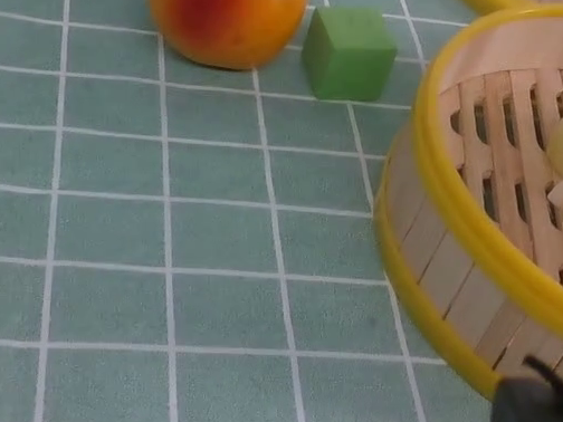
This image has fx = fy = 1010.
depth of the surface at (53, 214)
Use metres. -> ~0.42 m.
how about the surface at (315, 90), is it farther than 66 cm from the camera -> No.
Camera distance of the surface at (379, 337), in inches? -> ~16 in.
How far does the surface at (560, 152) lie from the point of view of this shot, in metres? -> ~0.46 m.
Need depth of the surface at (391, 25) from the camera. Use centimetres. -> ~57 cm.
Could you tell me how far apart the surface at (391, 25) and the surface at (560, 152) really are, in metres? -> ~0.15 m.
